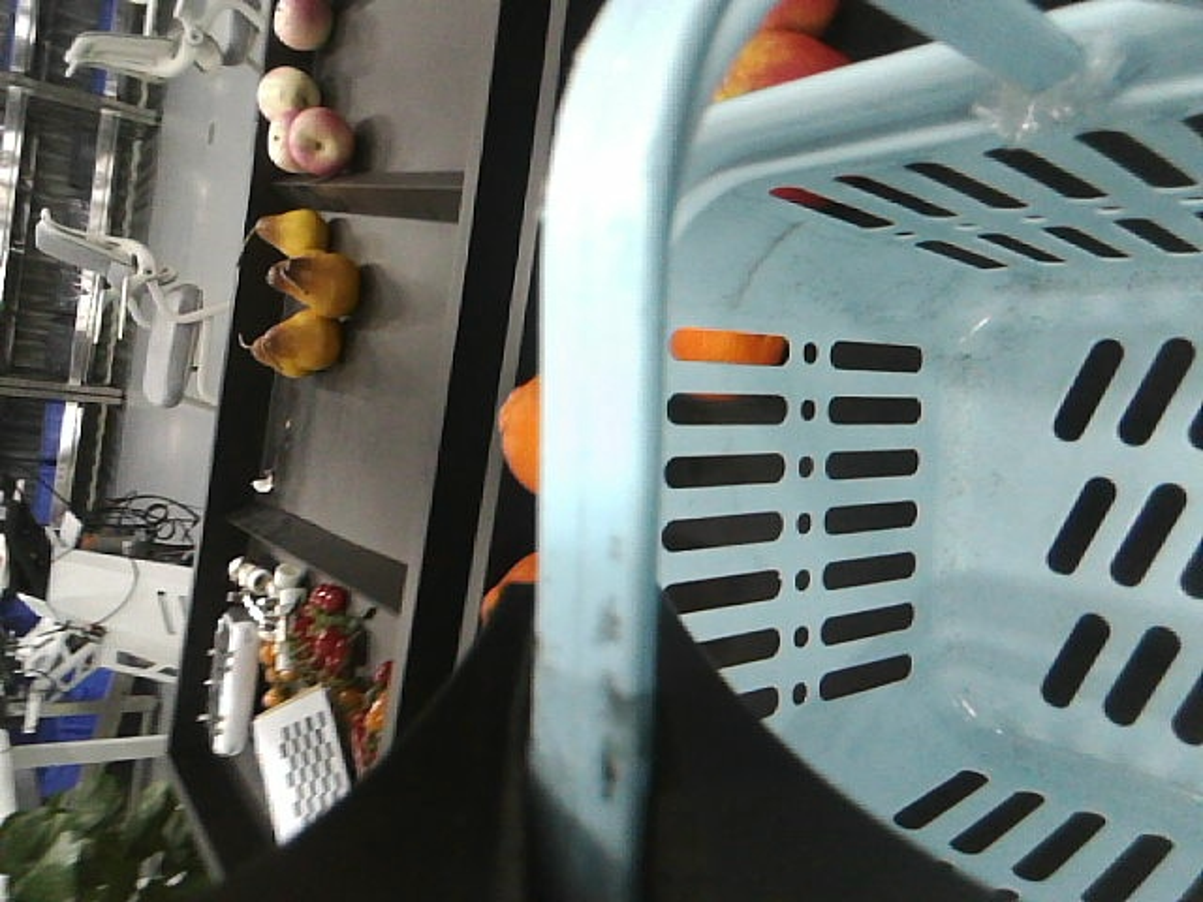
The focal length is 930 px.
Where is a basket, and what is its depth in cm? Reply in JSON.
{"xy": [921, 530], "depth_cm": 31.4}
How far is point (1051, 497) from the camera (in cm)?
29.2
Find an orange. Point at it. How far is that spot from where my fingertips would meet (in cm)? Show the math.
Where the fingertips would meet: at (583, 644), depth ≈ 12.0 cm
Orange: at (519, 412), depth ≈ 61.9 cm
Forward = object depth − fingertip depth = 61.9 − 12.0 = 49.9 cm
Right of the fingertips ≈ -4.1 cm
Down from the fingertips ≈ -2.9 cm
Distance = √(forward² + right² + down²) = √(49.9² + (-4.1)² + (-2.9)²) = 50.2 cm
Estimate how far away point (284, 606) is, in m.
1.113
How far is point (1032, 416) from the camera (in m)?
0.296
